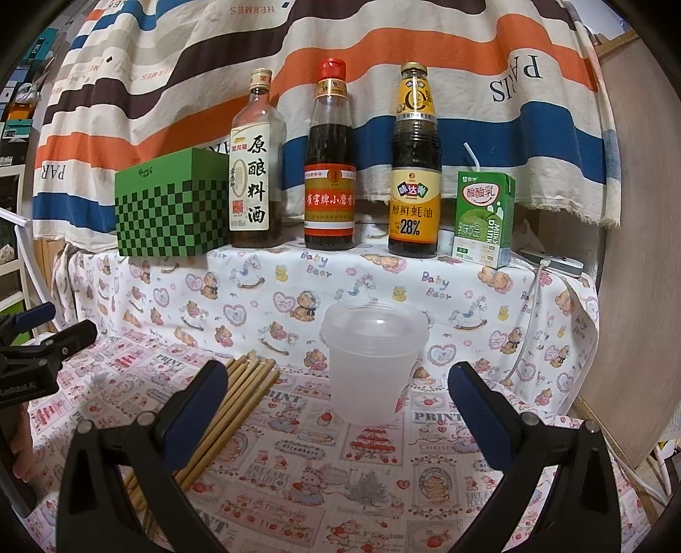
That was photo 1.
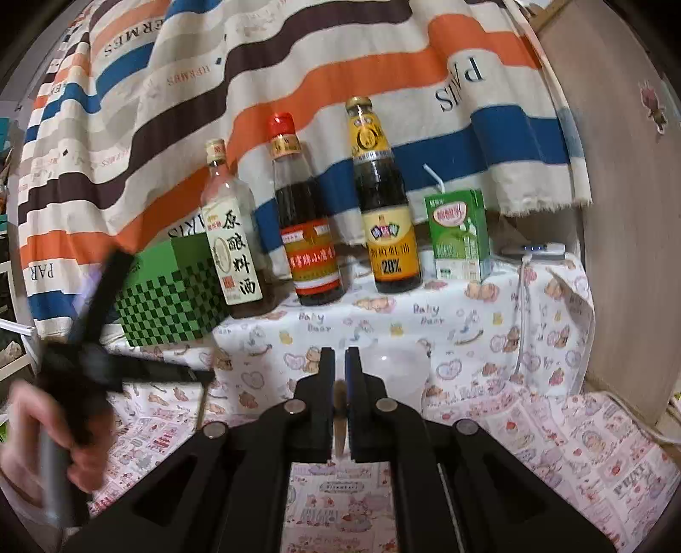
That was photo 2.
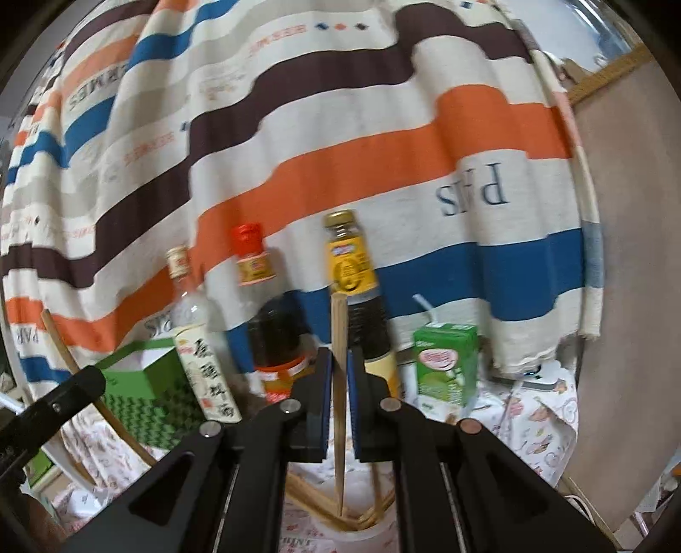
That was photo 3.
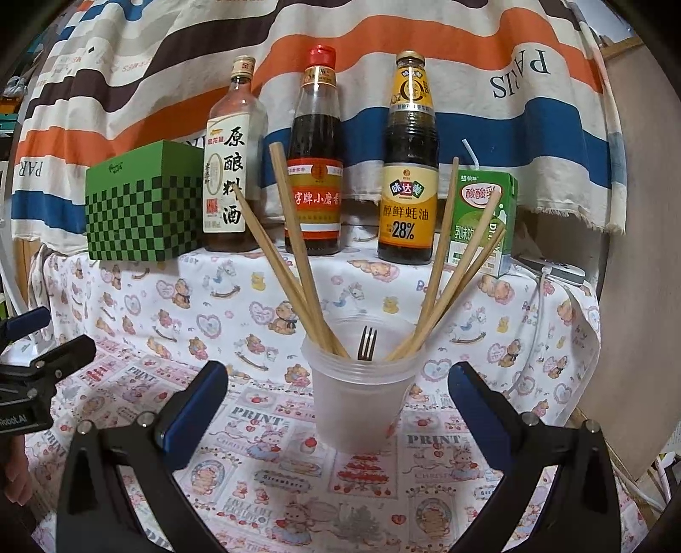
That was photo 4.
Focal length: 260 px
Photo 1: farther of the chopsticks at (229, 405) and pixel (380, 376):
The chopsticks at (229, 405).
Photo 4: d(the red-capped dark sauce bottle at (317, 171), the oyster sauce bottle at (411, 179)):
9 cm.
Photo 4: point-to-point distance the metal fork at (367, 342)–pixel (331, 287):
8 cm.
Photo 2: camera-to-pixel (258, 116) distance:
30 cm.
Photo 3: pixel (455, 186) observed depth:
24 cm.
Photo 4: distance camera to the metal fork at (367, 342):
18 cm.
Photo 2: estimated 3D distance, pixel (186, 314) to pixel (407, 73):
43 cm.
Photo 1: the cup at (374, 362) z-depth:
19 cm.
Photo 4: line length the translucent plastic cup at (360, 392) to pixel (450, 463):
12 cm.
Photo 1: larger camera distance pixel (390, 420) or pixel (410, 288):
Pixel (410, 288).
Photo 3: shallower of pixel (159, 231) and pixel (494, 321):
Pixel (494, 321).
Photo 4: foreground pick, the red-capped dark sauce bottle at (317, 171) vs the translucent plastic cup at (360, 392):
The translucent plastic cup.
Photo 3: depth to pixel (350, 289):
24 cm.
